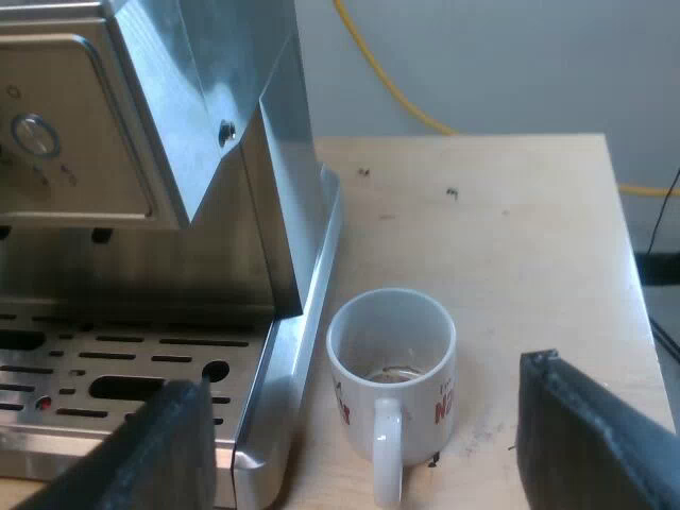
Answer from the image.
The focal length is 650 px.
[INFO] farthest of the surface at [362, 52] and the surface at [307, 199]: The surface at [362, 52]
[INFO] the surface at [632, 21] depth value: 106.7 cm
[INFO] the surface at [39, 427] distance to camera: 42.8 cm
[INFO] depth at the surface at [377, 358]: 46.3 cm
[INFO] the surface at [579, 71] range from camera: 114.0 cm
